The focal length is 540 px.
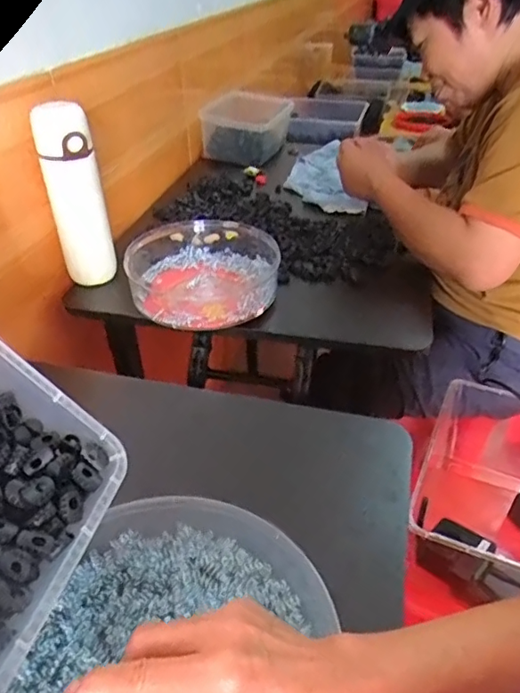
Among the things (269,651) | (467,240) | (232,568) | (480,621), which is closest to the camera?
(269,651)

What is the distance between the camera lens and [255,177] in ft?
3.584

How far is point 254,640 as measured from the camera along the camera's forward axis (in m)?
0.262

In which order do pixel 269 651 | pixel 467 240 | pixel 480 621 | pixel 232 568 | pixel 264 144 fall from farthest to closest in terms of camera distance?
pixel 264 144 > pixel 467 240 > pixel 232 568 > pixel 480 621 > pixel 269 651

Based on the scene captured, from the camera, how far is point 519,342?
0.895 m

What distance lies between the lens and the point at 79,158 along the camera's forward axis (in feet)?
2.173

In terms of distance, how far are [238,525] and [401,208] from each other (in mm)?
573

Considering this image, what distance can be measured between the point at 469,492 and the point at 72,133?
763 millimetres

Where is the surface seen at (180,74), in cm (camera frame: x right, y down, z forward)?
(-16.2, -55.3, 112.2)

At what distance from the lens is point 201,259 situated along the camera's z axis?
78.8 centimetres

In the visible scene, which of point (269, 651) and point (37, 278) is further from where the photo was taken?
point (37, 278)

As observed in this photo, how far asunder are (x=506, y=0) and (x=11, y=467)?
0.779m

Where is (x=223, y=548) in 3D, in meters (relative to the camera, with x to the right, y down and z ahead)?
(-0.028, 0.158, 0.414)

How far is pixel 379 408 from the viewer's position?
0.991 m

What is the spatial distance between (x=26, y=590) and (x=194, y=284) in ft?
1.622

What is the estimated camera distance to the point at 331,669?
0.276 m

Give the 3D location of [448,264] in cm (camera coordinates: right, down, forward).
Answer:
(27.8, -12.0, 79.7)

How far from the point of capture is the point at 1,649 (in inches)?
11.53

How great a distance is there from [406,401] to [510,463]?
2.547 feet

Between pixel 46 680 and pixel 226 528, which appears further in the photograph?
pixel 226 528

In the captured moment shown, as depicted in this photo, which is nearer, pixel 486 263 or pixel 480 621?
pixel 480 621

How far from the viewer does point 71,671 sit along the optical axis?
34.3 cm

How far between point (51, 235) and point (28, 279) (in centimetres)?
7.6
